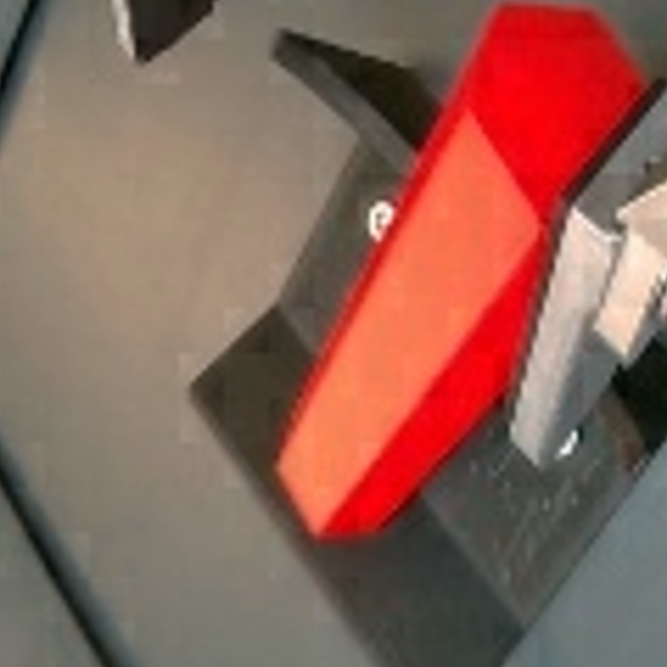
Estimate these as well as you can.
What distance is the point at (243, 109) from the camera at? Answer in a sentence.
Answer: The camera is 324 millimeters from the point at (243, 109).
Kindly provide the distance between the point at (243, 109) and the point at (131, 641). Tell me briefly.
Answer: ~177 millimeters
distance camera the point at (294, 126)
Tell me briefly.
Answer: About 314 millimeters.
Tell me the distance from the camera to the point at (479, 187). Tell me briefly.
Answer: 157 millimeters from the camera.
